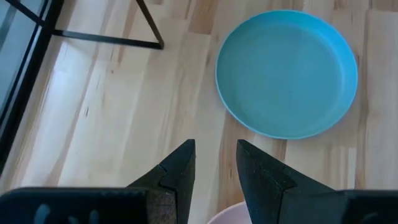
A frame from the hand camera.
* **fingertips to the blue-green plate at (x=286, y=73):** 22.9 cm
